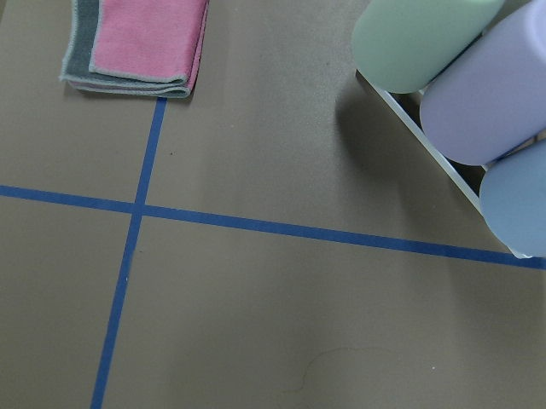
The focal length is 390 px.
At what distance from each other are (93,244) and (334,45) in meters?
0.301

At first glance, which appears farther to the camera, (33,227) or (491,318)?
(33,227)

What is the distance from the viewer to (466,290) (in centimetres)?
33.9

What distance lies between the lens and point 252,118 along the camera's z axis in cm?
37.9

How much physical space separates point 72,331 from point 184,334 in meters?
0.103

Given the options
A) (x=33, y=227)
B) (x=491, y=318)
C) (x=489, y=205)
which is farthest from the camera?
(x=33, y=227)

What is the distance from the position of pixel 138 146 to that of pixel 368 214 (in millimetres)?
228

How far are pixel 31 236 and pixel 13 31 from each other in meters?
0.223

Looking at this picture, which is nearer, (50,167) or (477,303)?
(477,303)

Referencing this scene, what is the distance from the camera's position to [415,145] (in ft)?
1.194

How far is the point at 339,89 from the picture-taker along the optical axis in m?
0.378

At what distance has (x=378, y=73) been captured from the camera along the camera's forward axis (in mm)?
299

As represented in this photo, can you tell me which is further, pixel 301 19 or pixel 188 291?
pixel 301 19

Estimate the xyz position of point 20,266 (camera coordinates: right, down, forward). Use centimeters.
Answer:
(-23.8, 6.0, 37.0)

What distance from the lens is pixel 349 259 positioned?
0.350 meters

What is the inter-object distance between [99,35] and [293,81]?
200mm

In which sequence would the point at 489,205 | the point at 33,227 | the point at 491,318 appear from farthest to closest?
the point at 33,227 > the point at 491,318 > the point at 489,205

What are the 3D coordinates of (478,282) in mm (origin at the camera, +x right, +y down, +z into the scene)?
(177, 69, 340)

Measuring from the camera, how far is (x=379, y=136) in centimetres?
36.8

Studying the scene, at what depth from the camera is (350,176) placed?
0.363 metres

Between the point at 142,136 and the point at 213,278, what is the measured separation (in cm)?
15.4

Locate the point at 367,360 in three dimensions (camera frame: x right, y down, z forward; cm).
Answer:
(8.0, 13.4, 33.5)

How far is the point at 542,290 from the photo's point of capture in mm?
335
